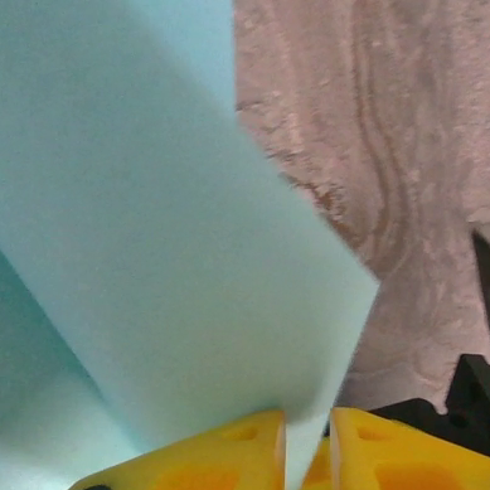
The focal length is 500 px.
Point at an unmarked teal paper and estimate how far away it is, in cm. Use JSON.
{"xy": [209, 302], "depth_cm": 8.7}
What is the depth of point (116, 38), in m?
0.070
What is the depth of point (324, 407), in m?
0.101
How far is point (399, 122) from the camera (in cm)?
15.1
